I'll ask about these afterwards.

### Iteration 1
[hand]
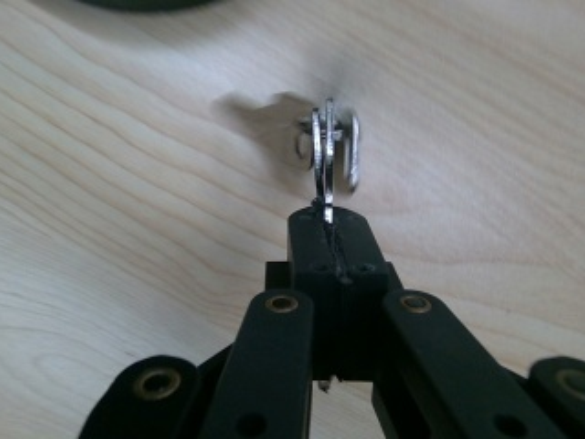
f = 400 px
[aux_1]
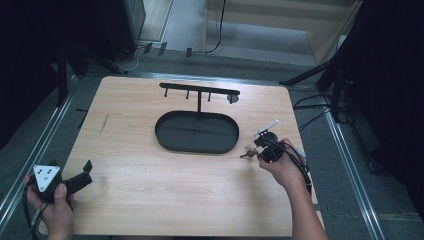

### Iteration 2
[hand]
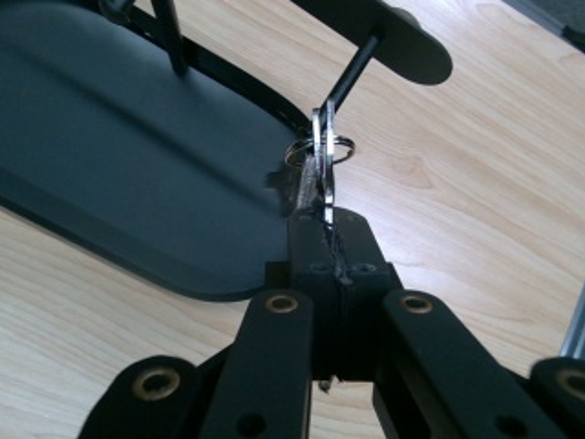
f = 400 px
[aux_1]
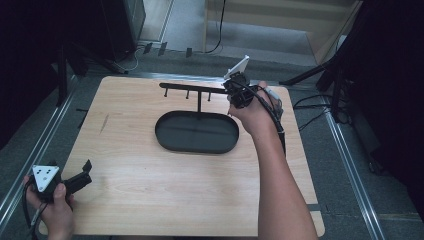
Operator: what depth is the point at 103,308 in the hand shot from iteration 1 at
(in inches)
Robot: 6.0 inches or so.
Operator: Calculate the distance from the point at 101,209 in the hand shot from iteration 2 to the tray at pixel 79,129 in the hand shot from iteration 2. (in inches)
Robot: They're about 2.3 inches apart.
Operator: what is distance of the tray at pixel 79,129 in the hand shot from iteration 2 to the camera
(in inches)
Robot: I'd say 10.8 inches.
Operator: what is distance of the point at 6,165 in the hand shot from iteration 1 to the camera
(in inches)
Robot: The point at 6,165 in the hand shot from iteration 1 sits about 5.8 inches away.
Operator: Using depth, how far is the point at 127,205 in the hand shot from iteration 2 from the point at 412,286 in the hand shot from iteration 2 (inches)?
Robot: Estimated: 8.8 inches.
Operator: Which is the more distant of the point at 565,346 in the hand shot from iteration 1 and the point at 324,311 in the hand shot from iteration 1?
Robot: That's the point at 565,346 in the hand shot from iteration 1.
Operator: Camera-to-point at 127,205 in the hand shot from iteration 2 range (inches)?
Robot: Roughly 10.9 inches from the viewpoint.
